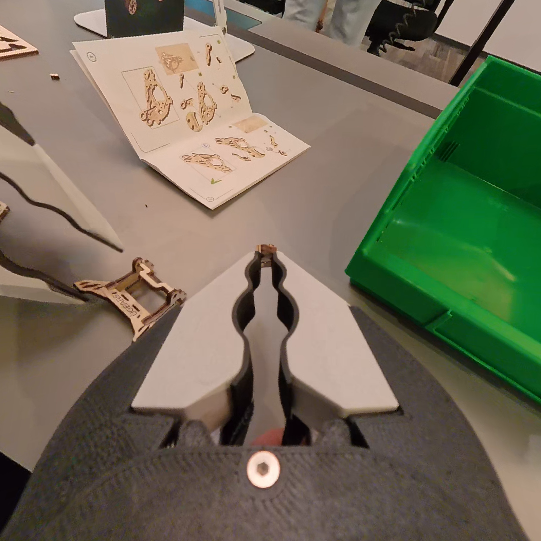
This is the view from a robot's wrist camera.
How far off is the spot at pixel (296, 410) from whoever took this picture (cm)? 7
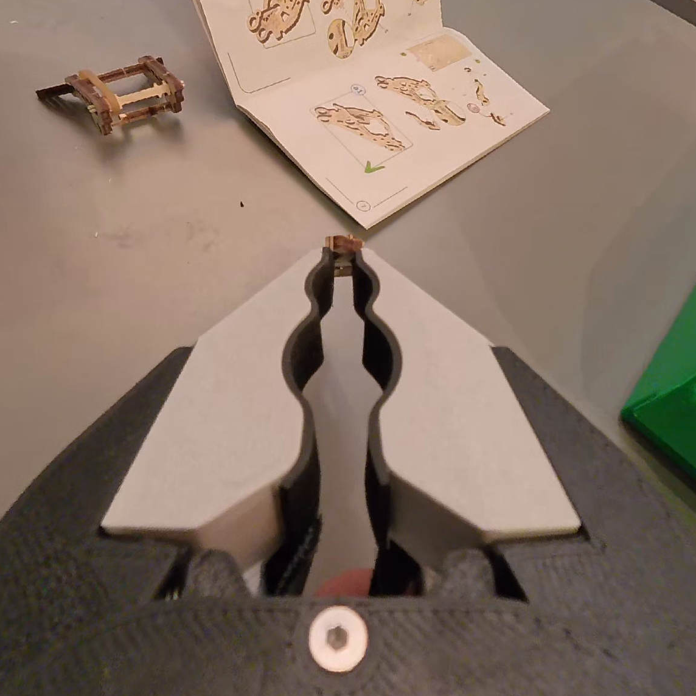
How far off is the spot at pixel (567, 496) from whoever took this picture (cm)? 7
